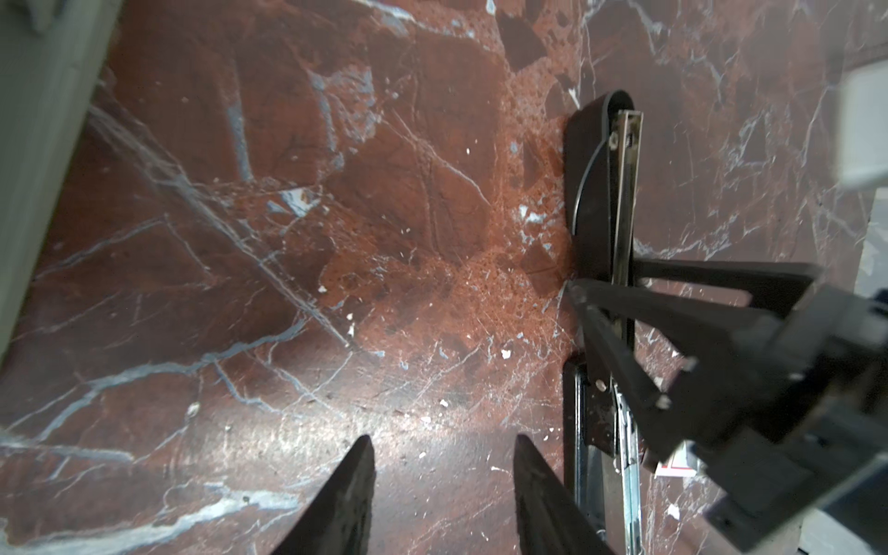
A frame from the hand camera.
After a 62 mm push forward along its pointing axis, is the end effector still shy of the stapler @ (595, 192)? (yes/no)
yes
Does the direction the gripper faces take it within 43 mm of the stapler @ (595, 192)? (yes/no)
no
